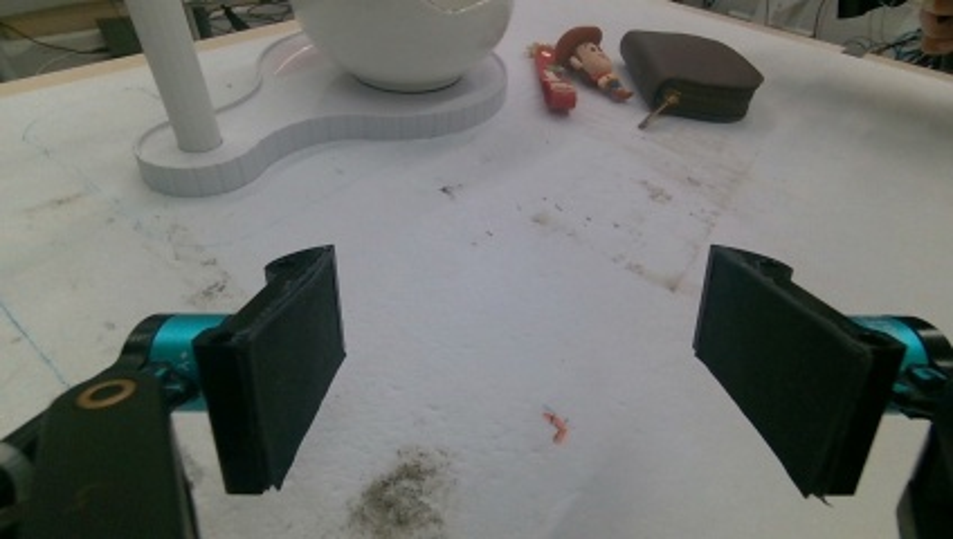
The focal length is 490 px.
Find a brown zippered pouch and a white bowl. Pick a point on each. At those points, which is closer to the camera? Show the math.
Brown zippered pouch: pixel (688, 72), depth: about 33.6 cm
White bowl: pixel (405, 43), depth: about 26.4 cm
Depths: 26.4 < 33.6
Closer to the camera: white bowl
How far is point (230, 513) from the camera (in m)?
0.131
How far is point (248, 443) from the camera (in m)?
0.070
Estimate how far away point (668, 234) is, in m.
0.245
